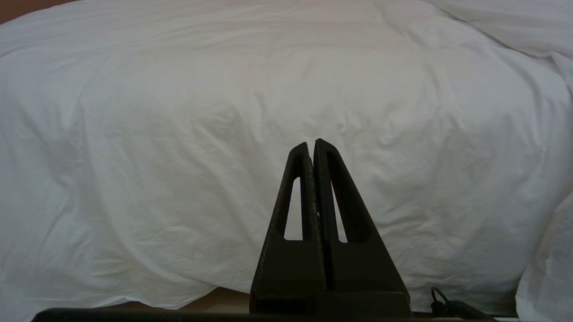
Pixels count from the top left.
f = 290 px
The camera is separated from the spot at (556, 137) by 42.9cm.
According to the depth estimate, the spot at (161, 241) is 50.5cm from the camera.
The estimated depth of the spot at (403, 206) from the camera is 48.2cm.
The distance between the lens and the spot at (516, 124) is 43.8cm.
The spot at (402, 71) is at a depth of 50.3cm.
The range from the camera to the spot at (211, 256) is 53.0cm.
